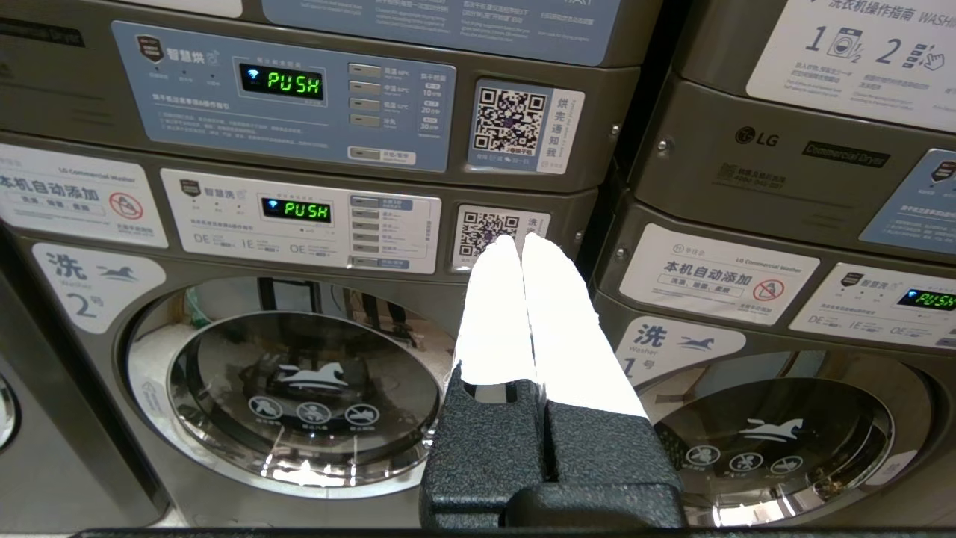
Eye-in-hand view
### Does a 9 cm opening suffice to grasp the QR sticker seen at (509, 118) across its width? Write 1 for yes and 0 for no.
1

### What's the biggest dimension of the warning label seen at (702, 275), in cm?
~19.7 cm

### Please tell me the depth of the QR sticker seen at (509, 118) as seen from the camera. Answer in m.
~0.454 m

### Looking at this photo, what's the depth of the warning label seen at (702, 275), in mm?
~554 mm

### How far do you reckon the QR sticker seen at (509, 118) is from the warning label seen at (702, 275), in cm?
~28.8 cm

